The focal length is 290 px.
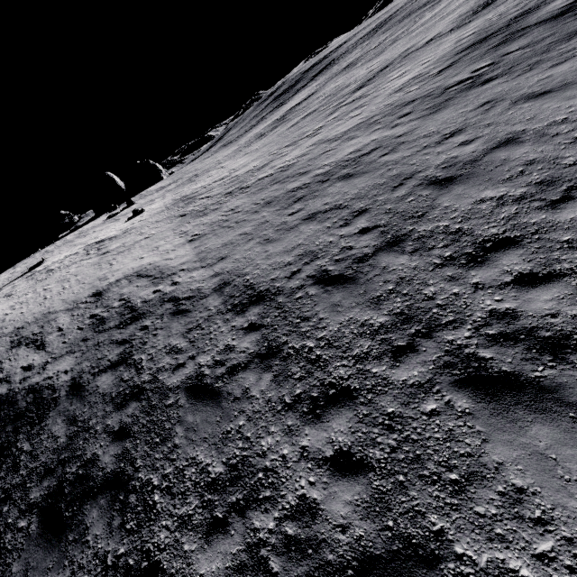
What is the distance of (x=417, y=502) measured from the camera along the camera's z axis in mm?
3520

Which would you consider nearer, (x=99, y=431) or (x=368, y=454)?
(x=368, y=454)

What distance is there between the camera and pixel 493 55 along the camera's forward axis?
40.5 feet

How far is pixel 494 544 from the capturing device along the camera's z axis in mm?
2977

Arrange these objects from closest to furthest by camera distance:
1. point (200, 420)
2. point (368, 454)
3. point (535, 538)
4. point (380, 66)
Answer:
point (535, 538) < point (368, 454) < point (200, 420) < point (380, 66)

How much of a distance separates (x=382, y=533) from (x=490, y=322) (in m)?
3.33

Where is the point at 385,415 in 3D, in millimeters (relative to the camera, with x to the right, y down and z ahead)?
(1478, 1931, 4398)

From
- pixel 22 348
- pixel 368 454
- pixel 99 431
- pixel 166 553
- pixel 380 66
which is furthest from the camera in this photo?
pixel 380 66

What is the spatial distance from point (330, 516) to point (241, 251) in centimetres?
908

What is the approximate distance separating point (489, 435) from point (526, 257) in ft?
10.4

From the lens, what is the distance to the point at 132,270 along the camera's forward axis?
15.8m

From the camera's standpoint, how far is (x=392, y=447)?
4.06 meters

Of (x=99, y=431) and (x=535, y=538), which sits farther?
(x=99, y=431)

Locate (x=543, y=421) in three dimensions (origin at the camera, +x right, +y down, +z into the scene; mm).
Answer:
(3014, 1574, 3414)

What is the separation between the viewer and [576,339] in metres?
3.79

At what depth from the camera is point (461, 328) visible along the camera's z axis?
4.70m

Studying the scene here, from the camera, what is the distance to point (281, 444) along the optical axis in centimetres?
495

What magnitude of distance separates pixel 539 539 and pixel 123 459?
24.2ft

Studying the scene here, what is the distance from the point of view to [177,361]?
26.6 ft

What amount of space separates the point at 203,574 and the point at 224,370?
352cm

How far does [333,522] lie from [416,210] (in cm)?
689

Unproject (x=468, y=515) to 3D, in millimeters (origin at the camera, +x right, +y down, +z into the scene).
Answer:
(2008, 2531, 3221)

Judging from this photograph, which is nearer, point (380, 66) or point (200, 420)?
point (200, 420)
